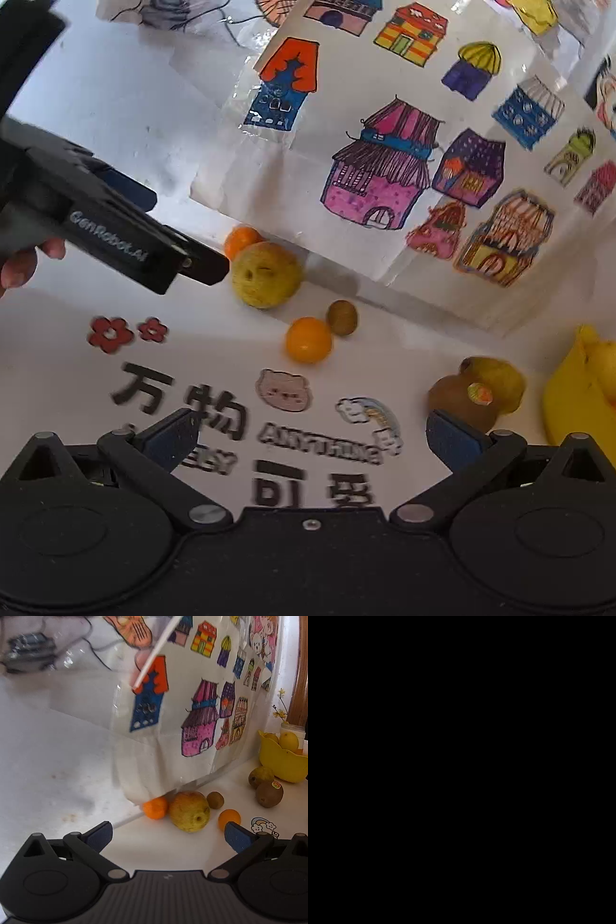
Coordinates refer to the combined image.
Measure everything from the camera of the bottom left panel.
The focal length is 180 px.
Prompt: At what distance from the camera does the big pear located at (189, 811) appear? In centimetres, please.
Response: Roughly 19.1 cm from the viewpoint.

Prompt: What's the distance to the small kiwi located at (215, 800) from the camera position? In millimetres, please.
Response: Roughly 259 mm from the viewpoint.

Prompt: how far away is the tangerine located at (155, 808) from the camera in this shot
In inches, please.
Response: Somewhere near 8.5 in.

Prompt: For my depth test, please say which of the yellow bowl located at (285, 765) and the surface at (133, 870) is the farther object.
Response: The farther one is the yellow bowl located at (285, 765).

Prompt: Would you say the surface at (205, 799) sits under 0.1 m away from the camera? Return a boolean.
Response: False

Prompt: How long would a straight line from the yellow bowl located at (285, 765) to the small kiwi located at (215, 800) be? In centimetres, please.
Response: That's roughly 27.1 cm.

